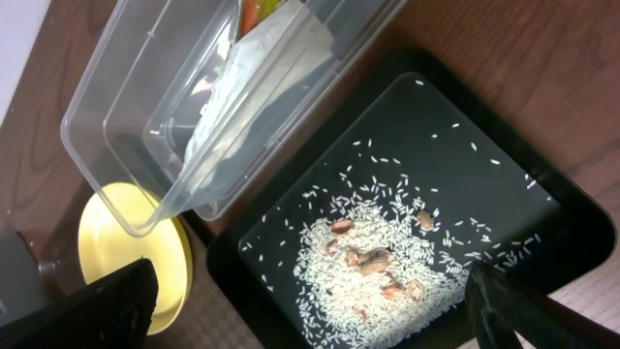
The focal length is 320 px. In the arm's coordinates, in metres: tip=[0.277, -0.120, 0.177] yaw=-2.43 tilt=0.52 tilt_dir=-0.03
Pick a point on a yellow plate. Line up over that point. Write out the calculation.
Yellow plate: at (110, 248)
Spot straight below the gripper: (392, 197)
Gap right in the image ≈ -0.357 m
Gap up in the image ≈ -0.094 m
Image right, in the arm's axes = (cos(yaw), sin(yaw)) = (cos(-2.43), sin(-2.43)) = (-0.757, -0.653)
Image up, in the arm's axes = (-sin(yaw), cos(yaw)) = (0.653, -0.757)
Move = gap right × image right + gap up × image up = -0.357 × (-0.757, -0.653) + (-0.094) × (0.653, -0.757) = (0.209, 0.304) m
New position = tip + move = (0.277, -0.120) + (0.209, 0.304) = (0.486, 0.184) m
Distance to move = √(0.209² + 0.304²) = 0.369 m
Already lined up (within 0.02 m)? 0.369 ≥ 0.02, so no
